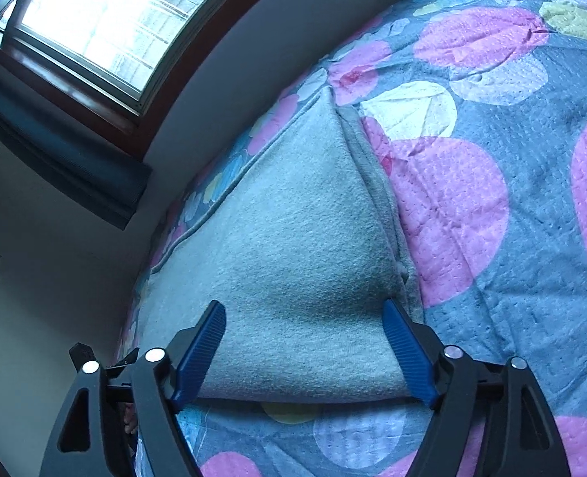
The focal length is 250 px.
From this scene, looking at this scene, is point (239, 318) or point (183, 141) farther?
point (183, 141)

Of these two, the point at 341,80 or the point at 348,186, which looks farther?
the point at 341,80

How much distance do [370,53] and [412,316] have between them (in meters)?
0.37

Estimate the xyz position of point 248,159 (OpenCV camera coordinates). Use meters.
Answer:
(-0.085, -0.148, 0.453)

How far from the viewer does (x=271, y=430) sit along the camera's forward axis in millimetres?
120

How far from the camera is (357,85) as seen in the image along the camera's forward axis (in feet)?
0.87

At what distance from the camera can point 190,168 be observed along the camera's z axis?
0.80m

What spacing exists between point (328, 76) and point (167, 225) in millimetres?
767

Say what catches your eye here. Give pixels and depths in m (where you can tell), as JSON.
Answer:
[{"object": "wall", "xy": [78, 271]}, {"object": "bedspread", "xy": [507, 230], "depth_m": 0.081}]

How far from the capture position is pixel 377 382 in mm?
89

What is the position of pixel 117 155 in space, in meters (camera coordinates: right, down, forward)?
(-0.616, -0.286, 0.683)

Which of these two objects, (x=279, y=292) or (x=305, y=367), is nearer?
(x=305, y=367)

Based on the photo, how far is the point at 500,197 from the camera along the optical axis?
0.293ft

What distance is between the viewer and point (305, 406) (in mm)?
115

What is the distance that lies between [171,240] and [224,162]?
283 mm

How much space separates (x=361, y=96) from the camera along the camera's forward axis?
24.5cm

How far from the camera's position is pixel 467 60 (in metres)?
0.14

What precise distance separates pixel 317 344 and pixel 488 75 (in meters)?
0.23
